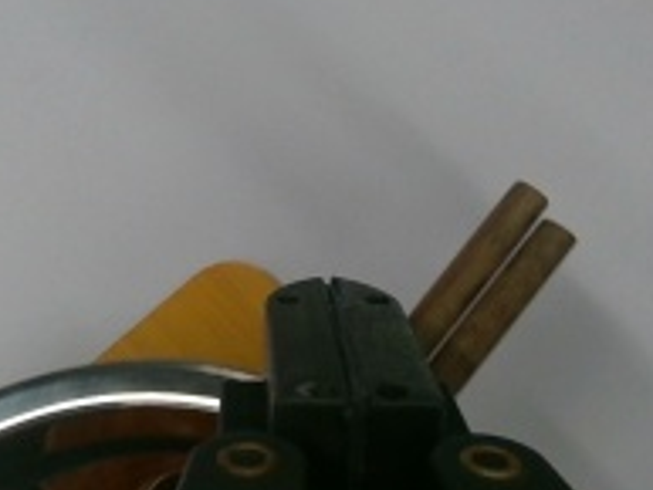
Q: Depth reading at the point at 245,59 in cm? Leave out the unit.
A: 20.2
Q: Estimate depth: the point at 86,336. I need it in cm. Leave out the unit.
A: 17.4
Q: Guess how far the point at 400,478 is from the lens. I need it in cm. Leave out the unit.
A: 7.7
